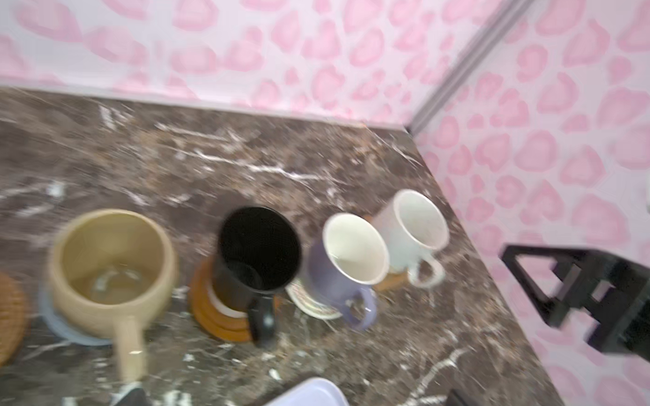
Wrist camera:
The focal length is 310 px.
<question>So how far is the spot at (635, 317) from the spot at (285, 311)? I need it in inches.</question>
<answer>Looks like 12.4 inches.</answer>
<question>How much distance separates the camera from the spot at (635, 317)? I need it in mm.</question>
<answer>It's roughly 250 millimetres from the lens.</answer>
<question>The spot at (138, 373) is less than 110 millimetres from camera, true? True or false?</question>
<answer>False</answer>
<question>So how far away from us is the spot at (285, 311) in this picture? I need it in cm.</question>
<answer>It's roughly 38.4 centimetres from the lens.</answer>
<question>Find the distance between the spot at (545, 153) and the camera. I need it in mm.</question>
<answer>Roughly 630 millimetres from the viewpoint.</answer>
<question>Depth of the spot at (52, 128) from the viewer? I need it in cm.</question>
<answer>Its depth is about 37.1 centimetres.</answer>
